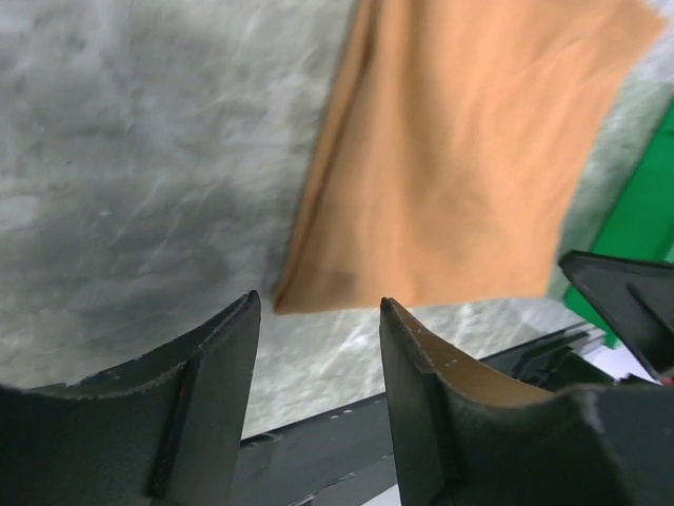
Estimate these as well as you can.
Q: If this photo were flipped left-to-right, on which side would the tan cloth at (469, 105) appear, right or left? Answer in JSON.
A: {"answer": "left"}
Q: Which thirds line would the tan cloth at (469, 105) have to cross the centre of the frame to reach: left or right? Answer in JSON.
A: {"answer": "left"}
